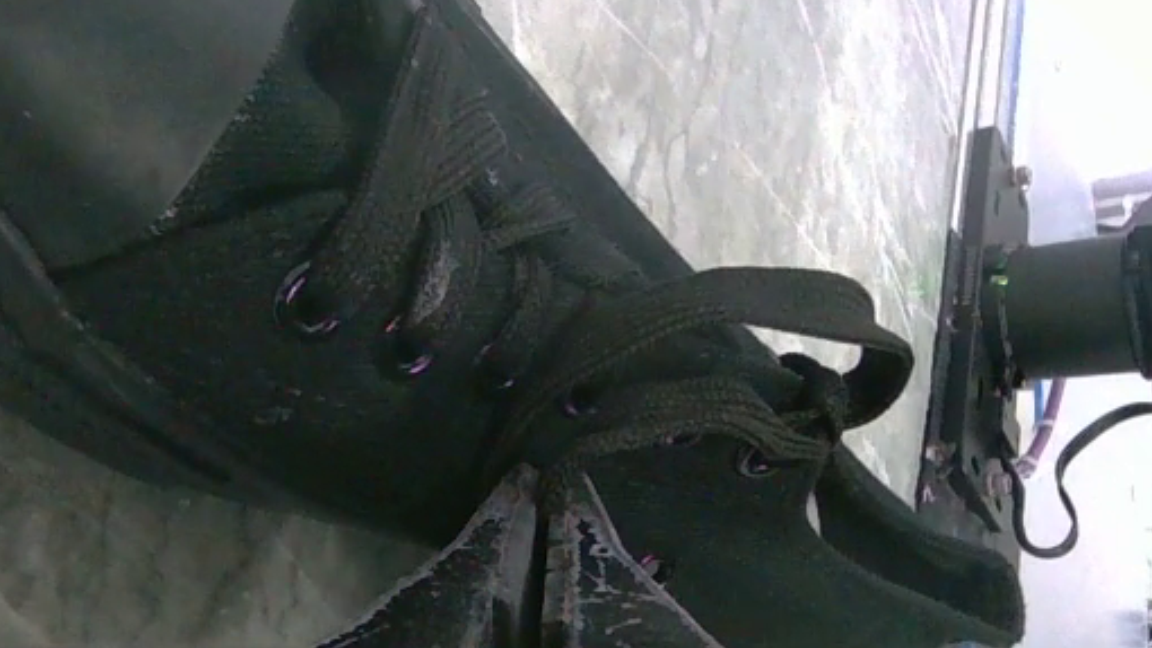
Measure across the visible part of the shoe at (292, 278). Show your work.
Actual size ≈ 7.6 cm
Endpoints: (127, 471), (496, 41)
Size in the image = √((496 − 127)² + (471 − 41)²) = 567 px
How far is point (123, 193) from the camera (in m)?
0.094
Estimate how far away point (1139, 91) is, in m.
0.680
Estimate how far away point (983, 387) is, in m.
0.431
